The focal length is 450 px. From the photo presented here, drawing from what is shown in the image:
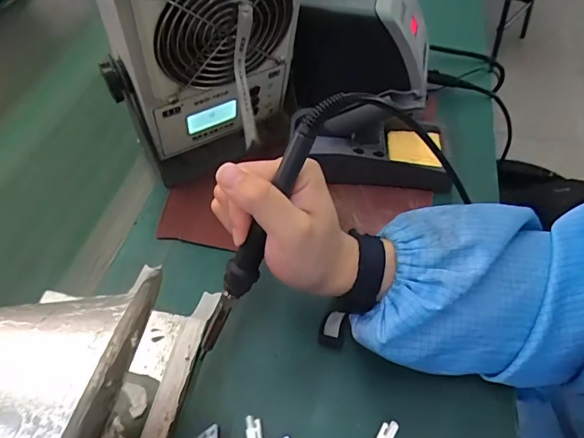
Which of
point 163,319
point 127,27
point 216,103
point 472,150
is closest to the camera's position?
point 127,27

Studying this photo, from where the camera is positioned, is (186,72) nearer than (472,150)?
Yes

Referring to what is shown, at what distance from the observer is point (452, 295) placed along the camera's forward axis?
0.287 m

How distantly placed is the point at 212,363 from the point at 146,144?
0.226m

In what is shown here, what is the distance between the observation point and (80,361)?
0.204 m

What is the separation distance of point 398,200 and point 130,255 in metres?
0.262

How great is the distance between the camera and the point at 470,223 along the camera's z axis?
1.014 feet

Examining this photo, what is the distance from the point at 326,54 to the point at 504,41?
5.144ft

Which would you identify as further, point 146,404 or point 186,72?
point 186,72

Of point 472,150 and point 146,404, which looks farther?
point 472,150

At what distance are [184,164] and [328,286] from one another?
0.237 m

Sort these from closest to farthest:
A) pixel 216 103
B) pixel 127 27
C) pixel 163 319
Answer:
1. pixel 127 27
2. pixel 163 319
3. pixel 216 103

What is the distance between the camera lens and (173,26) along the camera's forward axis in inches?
12.83

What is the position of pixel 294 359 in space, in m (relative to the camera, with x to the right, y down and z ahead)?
(0.002, 0.108, 0.345)

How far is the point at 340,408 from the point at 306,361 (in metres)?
0.041

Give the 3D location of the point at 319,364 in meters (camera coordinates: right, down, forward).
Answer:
(0.021, 0.111, 0.344)

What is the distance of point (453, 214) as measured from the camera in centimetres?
31.8

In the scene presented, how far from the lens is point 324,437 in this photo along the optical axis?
12.63 inches

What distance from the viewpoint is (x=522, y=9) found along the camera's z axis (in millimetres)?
1698

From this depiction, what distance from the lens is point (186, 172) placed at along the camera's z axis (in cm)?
46.5

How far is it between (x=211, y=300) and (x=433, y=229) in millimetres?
190

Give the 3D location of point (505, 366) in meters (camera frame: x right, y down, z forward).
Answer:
(0.154, 0.107, 0.321)

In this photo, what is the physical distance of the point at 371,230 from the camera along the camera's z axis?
17.31 inches
